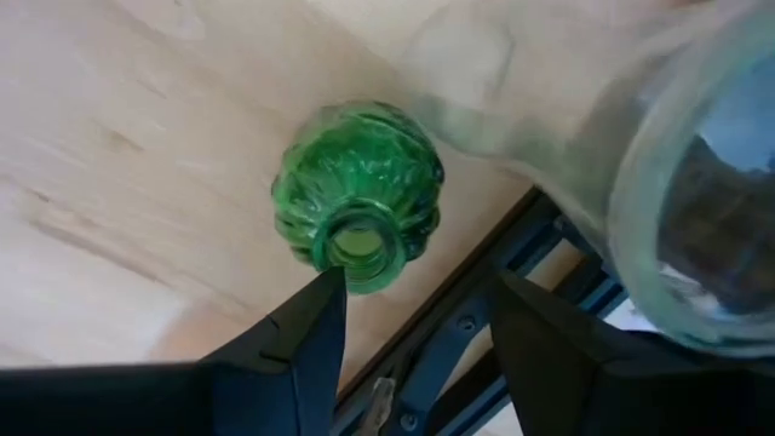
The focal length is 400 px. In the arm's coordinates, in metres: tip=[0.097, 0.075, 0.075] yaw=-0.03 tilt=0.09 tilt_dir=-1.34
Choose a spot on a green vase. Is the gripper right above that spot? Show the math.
Green vase: pixel (359, 181)
Spot straight below the gripper: (416, 240)
Offset right in the picture ≈ -0.019 m
Offset up in the picture ≈ 0.020 m
Picture right, in the arm's axes = (cos(yaw), sin(yaw)) = (cos(-0.03), sin(-0.03)) = (1.000, -0.030)
Picture up, in the arm's axes = (-sin(yaw), cos(yaw)) = (0.030, 1.000)
Move = offset right × picture right + offset up × picture up = -0.019 × (1.000, -0.030) + 0.020 × (0.030, 1.000) = (-0.018, 0.021) m
Goal = tip + move = (0.097, 0.075) + (-0.018, 0.021) = (0.079, 0.096) m
Distance to move = √((-0.018)² + 0.021²) = 0.028 m
Lined up (within 0.02 m)? 0.028 ≥ 0.02, so no
